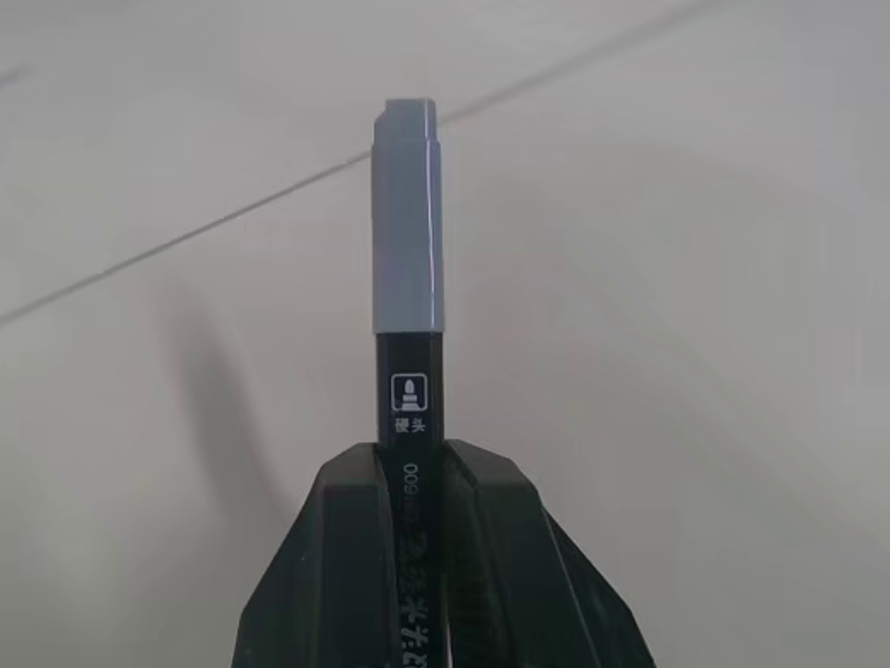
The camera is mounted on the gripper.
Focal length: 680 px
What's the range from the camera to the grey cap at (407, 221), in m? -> It's about 0.093 m away.
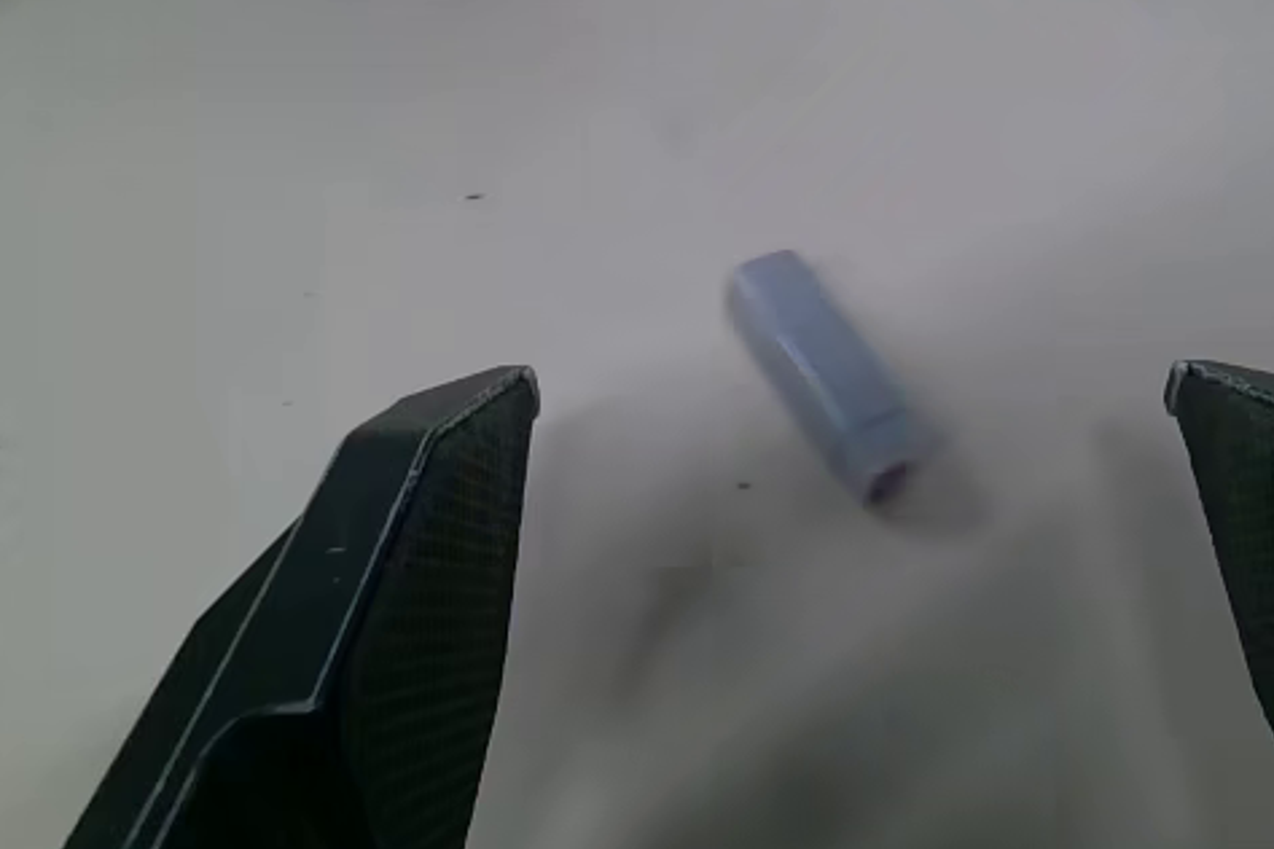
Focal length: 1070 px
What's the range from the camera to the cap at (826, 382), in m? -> It's about 0.122 m away.
